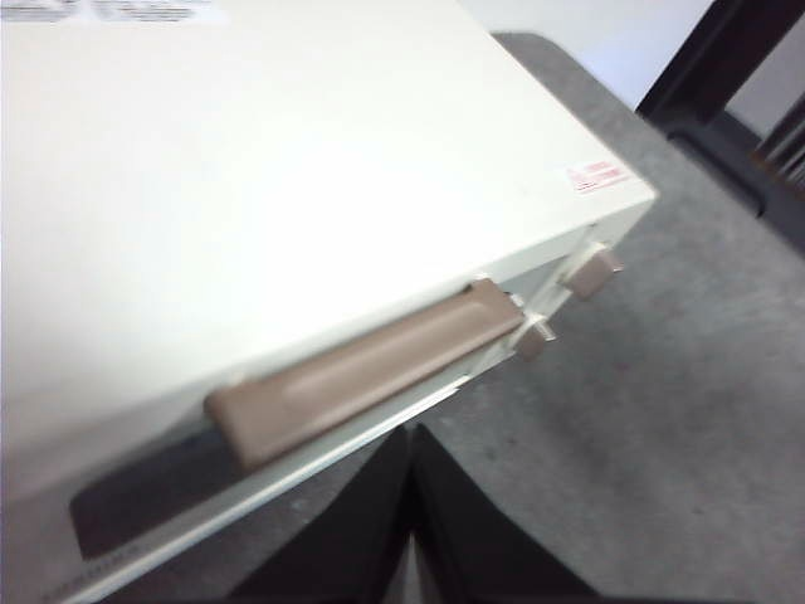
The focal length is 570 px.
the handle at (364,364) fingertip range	87 mm
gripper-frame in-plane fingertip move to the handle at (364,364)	left by 18 mm, down by 23 mm
